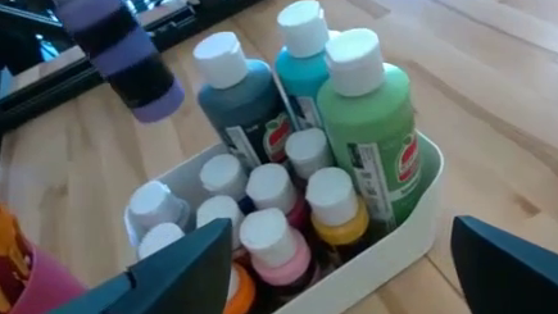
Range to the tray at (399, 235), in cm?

approx. 25.2 cm

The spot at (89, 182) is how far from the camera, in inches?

approx. 19.2 in

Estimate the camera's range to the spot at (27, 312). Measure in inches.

approx. 9.2 in

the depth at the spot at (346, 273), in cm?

approx. 25.1 cm

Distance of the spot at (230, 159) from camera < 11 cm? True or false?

false

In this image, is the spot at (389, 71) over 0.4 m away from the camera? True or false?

false

